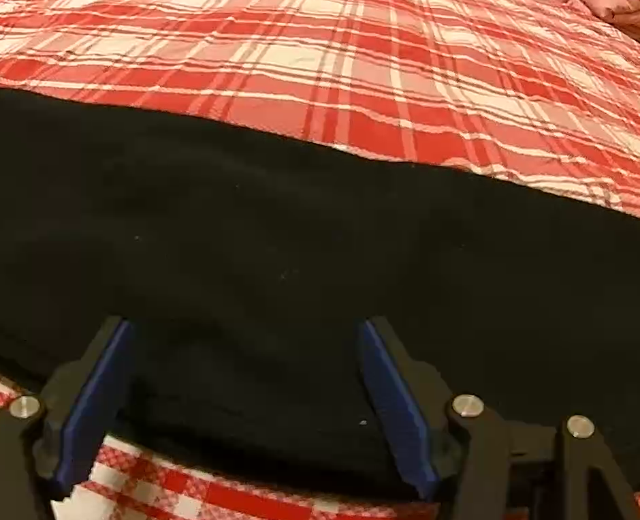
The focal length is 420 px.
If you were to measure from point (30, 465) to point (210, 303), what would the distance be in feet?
0.30

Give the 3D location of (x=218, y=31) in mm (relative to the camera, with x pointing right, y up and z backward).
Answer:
(-88, 212, -337)

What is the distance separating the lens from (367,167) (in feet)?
0.63

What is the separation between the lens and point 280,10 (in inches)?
15.49

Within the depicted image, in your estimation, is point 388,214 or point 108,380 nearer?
point 108,380

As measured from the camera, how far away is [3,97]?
0.20 meters

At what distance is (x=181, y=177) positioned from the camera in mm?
180

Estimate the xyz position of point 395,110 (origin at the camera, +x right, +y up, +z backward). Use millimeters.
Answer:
(52, 96, -258)

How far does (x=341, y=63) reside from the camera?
11.97 inches

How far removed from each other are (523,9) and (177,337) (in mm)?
836

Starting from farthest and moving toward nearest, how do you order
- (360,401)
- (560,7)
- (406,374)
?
(560,7) → (360,401) → (406,374)

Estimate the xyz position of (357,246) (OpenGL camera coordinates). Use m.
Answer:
(0.014, 0.005, -0.161)

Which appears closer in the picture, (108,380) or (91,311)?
(108,380)

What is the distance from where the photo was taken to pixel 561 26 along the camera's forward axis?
0.60m

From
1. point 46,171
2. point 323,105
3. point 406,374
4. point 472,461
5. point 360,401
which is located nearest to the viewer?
point 472,461

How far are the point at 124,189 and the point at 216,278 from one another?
0.07 m

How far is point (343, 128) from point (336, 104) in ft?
0.09

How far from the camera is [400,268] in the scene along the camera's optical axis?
155 millimetres

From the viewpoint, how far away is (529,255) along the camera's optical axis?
160 mm

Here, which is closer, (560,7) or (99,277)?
(99,277)

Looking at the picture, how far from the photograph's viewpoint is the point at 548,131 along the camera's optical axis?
27.1 cm

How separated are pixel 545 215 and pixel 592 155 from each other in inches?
5.13

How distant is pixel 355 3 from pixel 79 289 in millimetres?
462
